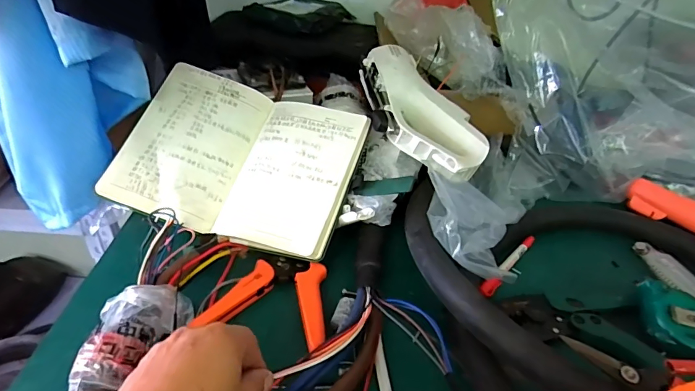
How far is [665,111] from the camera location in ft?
1.841

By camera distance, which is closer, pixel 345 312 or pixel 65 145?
pixel 345 312

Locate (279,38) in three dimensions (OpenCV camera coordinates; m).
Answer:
(-0.122, -0.280, 0.756)

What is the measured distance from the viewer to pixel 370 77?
0.598 m

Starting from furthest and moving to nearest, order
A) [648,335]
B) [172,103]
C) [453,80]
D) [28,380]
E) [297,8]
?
[297,8], [453,80], [172,103], [648,335], [28,380]

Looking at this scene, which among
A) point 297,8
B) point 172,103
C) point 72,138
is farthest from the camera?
point 297,8

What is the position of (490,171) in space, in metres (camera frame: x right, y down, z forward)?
(0.207, -0.034, 0.613)

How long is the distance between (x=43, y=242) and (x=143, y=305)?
4.094 feet

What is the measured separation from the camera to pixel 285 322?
17.26 inches

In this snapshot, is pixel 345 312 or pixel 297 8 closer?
pixel 345 312

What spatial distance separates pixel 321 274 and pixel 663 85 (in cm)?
50.2

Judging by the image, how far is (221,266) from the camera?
1.542 feet

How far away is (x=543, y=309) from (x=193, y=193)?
1.361 feet

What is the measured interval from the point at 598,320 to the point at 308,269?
30.1 cm

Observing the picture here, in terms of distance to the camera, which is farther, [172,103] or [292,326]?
[172,103]

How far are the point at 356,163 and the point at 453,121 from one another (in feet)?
0.447

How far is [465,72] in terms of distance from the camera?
2.138 feet

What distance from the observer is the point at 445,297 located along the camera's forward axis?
0.401m

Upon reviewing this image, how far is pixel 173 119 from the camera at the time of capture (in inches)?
21.58

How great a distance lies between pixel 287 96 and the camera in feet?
2.040

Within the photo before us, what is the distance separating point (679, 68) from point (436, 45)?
32.2cm

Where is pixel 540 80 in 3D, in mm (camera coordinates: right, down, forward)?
(249, -148, 547)

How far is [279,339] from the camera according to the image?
42.5cm
